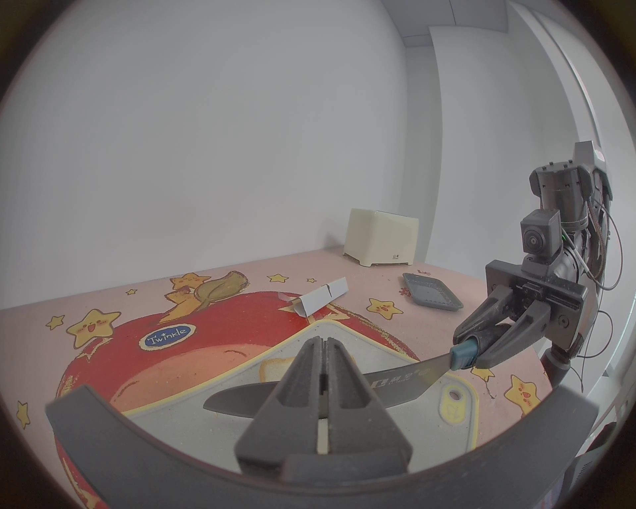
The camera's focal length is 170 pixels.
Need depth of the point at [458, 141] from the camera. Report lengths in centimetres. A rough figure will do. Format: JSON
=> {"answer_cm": 91}
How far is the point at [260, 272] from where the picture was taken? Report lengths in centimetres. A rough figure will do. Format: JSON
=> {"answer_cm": 35}
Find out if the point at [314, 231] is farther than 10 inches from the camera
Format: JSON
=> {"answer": true}
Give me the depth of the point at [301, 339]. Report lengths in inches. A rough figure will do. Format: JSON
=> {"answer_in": 7}
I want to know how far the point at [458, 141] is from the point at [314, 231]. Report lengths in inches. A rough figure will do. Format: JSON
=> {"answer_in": 51}
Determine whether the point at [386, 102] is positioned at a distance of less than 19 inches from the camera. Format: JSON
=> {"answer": false}
